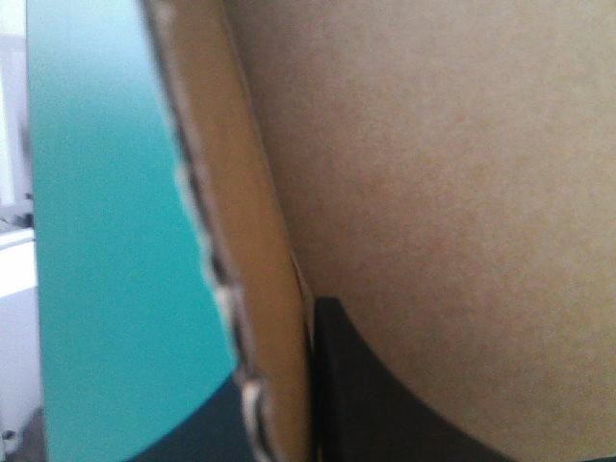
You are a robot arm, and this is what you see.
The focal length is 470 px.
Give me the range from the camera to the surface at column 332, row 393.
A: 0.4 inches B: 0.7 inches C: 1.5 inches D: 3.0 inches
D
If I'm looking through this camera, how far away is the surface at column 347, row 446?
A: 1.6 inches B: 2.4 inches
B
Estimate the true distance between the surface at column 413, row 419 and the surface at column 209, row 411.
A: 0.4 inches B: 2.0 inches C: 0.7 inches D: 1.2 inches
D
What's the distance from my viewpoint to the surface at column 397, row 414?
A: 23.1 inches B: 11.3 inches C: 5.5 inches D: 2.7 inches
D
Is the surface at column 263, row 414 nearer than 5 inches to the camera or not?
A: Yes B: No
A
